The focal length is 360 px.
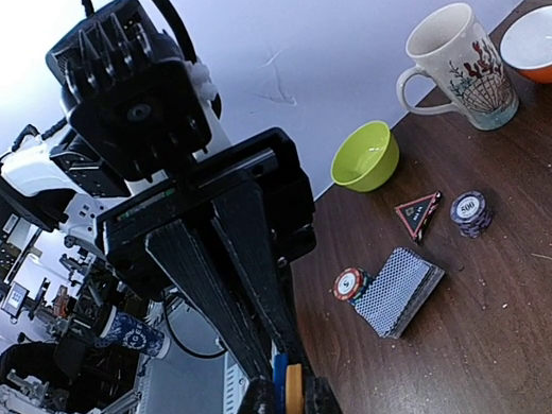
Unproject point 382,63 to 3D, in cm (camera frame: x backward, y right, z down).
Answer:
(-56.4, 18.1, -24.5)

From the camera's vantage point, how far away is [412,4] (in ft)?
1.646

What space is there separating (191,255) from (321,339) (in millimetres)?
354

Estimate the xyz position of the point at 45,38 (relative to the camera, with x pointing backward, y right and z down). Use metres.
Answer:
(-0.506, -0.416, -0.297)

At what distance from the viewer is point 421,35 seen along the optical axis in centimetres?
37.3

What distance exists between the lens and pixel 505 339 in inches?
9.96

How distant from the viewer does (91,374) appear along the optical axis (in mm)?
2437

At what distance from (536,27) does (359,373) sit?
473mm

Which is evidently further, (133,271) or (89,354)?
(89,354)

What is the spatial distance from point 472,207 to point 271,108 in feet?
1.291

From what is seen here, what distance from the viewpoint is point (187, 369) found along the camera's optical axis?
2.172ft

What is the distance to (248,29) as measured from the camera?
1.740 ft

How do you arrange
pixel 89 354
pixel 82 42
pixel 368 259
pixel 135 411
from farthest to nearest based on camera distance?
pixel 89 354 → pixel 135 411 → pixel 368 259 → pixel 82 42

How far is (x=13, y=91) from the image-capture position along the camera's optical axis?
1.831ft

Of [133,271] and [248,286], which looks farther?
[133,271]

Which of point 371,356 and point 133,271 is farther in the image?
point 371,356

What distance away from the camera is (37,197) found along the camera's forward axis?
39.5 cm

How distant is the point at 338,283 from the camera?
415mm

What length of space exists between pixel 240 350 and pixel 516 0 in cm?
71.5

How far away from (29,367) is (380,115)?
9.814 ft

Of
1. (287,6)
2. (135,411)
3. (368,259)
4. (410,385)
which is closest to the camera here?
(410,385)

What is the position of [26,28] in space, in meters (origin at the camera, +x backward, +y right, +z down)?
(-0.490, -0.457, -0.320)

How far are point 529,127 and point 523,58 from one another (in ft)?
0.287
